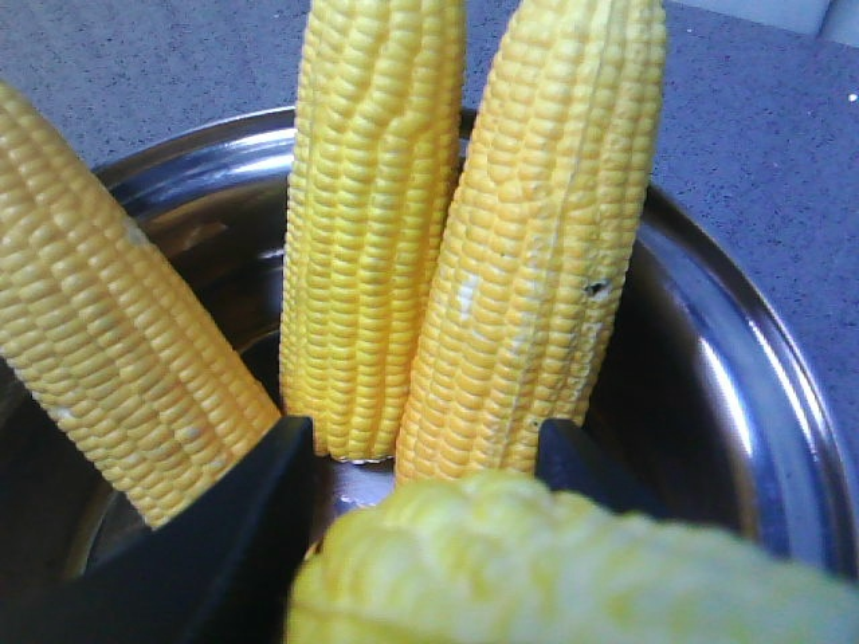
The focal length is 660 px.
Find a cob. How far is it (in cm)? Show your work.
Pixel: (538, 240)
Edges: (447, 221), (627, 264)
Apparent span = sqrt((627 - 447)**2 + (264 - 221)**2) = 185 px
True span ~ 4.8 cm
Distance from the camera = focal length * true span / apparent span = 660 * 4.8 / 185 = 17.1 cm
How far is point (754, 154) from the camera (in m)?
0.39
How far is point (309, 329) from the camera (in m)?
0.20
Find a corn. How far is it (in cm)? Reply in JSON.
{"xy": [109, 338], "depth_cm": 17.2}
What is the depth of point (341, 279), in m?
0.19
